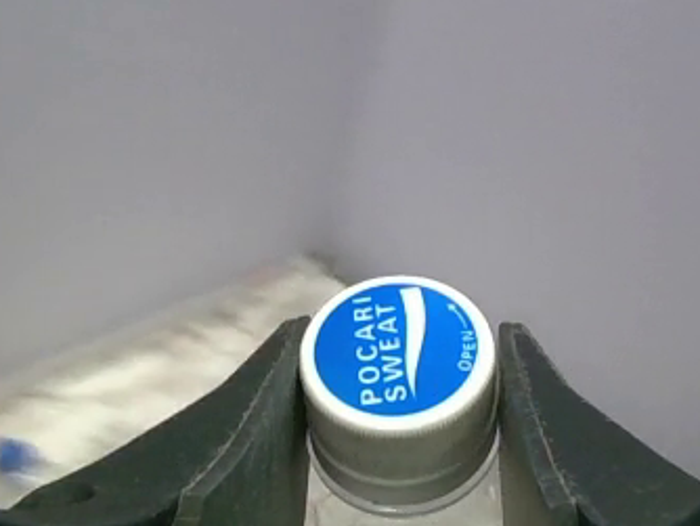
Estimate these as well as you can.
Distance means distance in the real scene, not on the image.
I want to know how far the point at x=657, y=346 is from the point at x=149, y=118.
=> 501 millimeters
I want to know how far the point at x=592, y=242 is from the point at x=7, y=172.
=> 504 millimeters
I want to know how far the point at x=499, y=198 is from the point at x=212, y=36.
=> 319 millimeters
Find the distance between the point at x=499, y=198 and the camera.
=> 826 millimeters
Estimate the camera's range to the point at x=657, y=346.
=> 751 millimeters
How far is the point at x=149, y=118 from me, looking through this camera?
=> 713 millimeters
What's the z-distance of the point at x=212, y=36 from the camera?
=> 711 millimeters
